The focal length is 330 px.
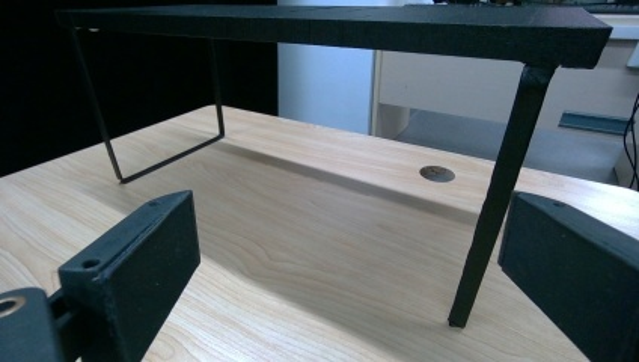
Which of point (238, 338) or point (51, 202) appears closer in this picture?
point (238, 338)

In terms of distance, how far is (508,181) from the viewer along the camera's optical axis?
0.17 m

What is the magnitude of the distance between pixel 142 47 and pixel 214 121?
48.9 centimetres

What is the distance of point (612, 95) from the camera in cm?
116.9

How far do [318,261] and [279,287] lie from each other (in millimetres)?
43

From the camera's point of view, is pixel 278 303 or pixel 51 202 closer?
pixel 278 303

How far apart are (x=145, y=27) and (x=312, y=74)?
59.54 inches

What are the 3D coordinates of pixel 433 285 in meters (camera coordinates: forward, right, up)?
(0.264, 0.093, -0.084)

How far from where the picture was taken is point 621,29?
1.09 metres

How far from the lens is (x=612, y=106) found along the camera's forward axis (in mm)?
1182

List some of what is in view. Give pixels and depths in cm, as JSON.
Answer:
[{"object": "round metal disc", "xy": [436, 172], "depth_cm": 43.4}]

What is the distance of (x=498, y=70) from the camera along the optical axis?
126.9 cm

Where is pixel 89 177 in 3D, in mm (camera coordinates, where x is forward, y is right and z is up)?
(420, -295, 6)

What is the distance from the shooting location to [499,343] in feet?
0.72

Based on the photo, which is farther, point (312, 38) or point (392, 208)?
point (392, 208)

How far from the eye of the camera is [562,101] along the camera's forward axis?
1.25 metres

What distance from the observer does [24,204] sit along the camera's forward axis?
364 mm
